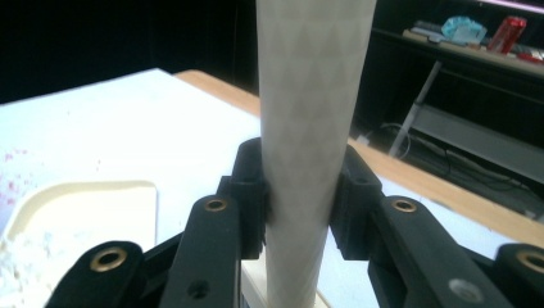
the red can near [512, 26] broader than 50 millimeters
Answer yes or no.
yes
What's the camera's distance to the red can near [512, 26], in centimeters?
89.0
